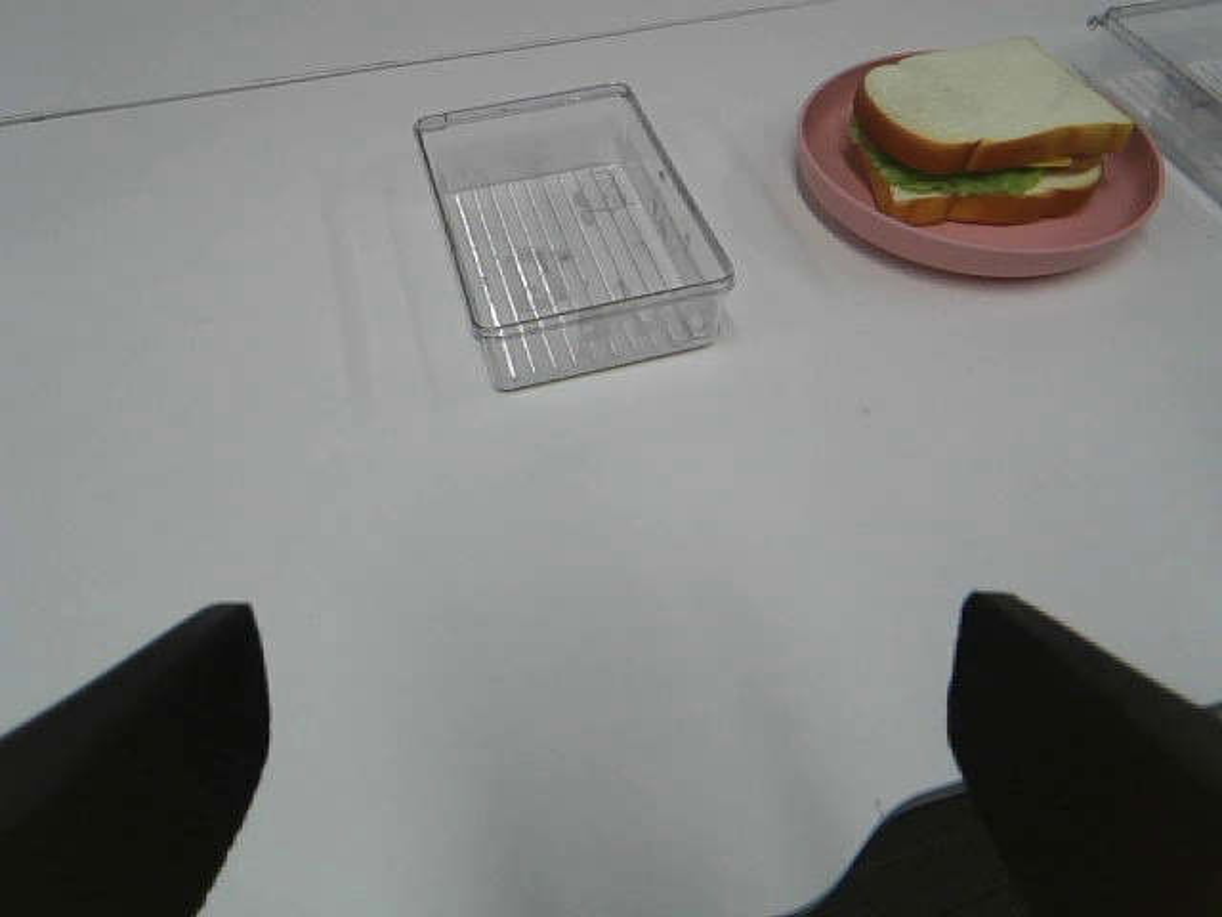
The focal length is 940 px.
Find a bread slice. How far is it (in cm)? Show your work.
Location: (986, 106)
Opposite edges: (862, 125), (1092, 91)
Apparent size = √((1092 − 862)² + (125 − 91)²) = 232 px
Physical size ≈ 13.0 cm
Distance from the camera = focal length × physical size ÷ apparent size = 940 × 13.0 ÷ 232 = 52.7 cm
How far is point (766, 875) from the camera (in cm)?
32.9
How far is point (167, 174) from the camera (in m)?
0.606
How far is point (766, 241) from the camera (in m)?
0.557
